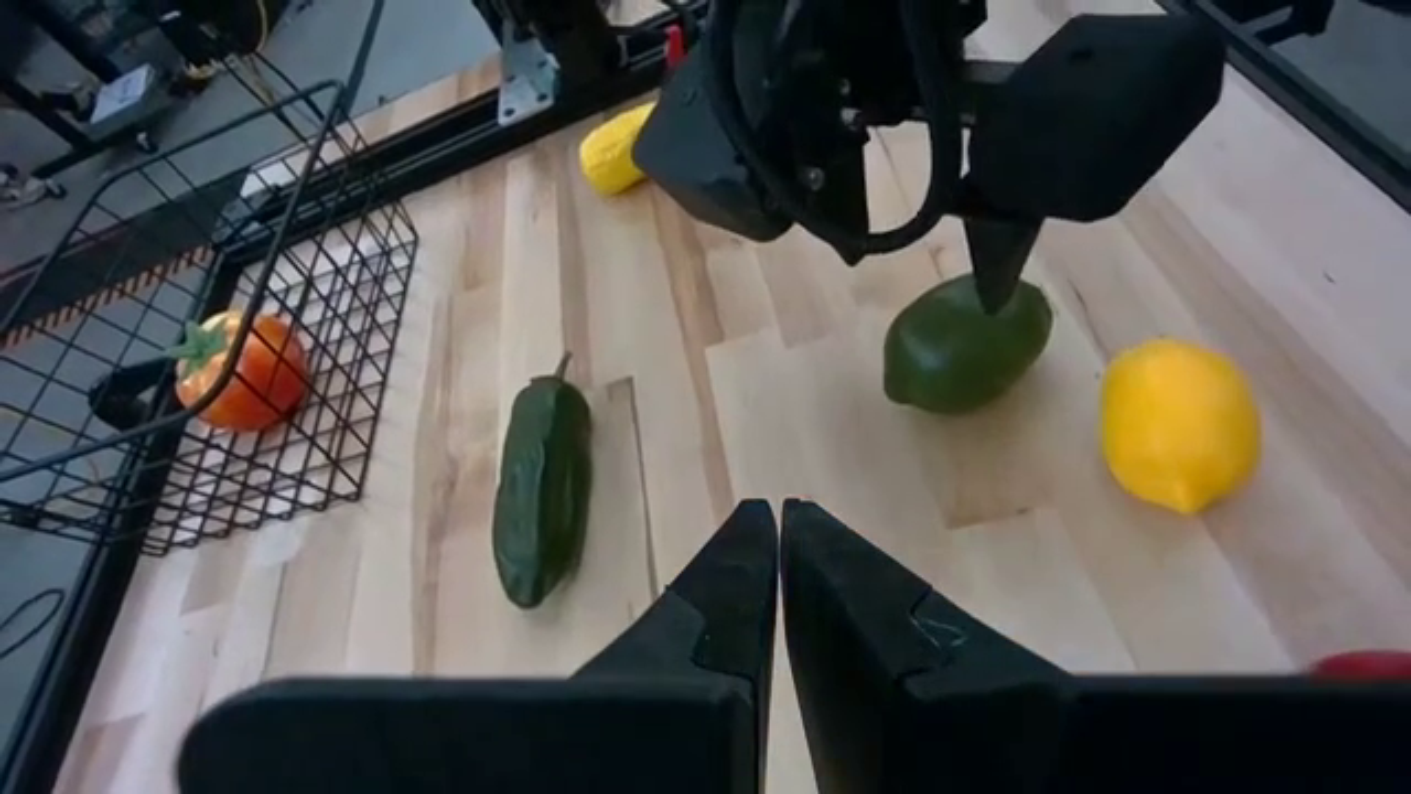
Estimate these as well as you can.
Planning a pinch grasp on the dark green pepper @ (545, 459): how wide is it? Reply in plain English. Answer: The real-world width of the dark green pepper @ (545, 459) is close to 4.4 centimeters.
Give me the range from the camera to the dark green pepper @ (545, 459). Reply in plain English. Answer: The dark green pepper @ (545, 459) appears at a camera distance of 35.5 centimeters.
